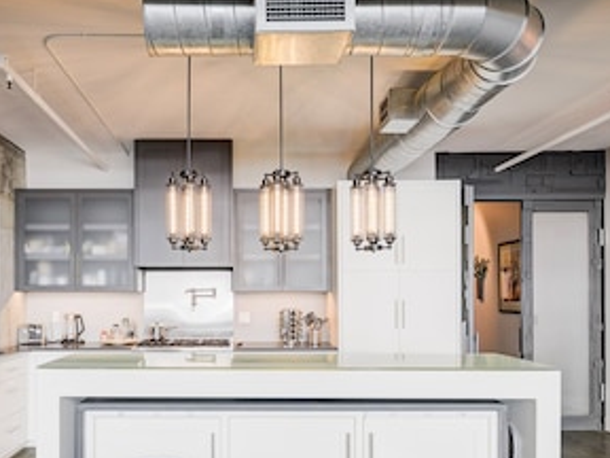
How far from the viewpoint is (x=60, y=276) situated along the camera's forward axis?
5.80 meters

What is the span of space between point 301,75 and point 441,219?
2.40m

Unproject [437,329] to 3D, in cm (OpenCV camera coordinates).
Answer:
(117, 96, 600)

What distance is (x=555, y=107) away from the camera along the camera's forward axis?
539 centimetres

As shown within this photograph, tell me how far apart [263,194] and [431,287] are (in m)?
2.90

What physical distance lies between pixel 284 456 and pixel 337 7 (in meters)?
1.89

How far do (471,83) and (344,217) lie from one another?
2302 mm

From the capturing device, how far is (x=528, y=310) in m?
6.90

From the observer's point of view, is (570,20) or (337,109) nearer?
(570,20)

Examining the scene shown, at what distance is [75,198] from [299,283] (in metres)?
2.39

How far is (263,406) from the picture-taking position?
279 centimetres

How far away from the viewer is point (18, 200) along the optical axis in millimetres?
5762

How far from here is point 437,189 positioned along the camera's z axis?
6.14 m

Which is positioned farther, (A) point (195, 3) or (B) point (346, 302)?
(B) point (346, 302)

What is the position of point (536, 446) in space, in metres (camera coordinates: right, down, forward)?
(0.99, 0.97, 2.89)

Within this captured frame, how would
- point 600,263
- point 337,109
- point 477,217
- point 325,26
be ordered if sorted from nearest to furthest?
point 325,26 < point 337,109 < point 600,263 < point 477,217

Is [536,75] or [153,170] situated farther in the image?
[153,170]

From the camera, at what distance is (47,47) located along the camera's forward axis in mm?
3522

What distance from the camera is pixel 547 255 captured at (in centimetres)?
703

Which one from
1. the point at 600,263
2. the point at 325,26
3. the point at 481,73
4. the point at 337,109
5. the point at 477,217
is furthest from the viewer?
the point at 477,217

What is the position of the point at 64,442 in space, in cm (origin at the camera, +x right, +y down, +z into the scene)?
(-109, 97, 259)

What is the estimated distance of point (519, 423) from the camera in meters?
3.06

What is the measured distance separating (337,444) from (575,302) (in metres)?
4.93
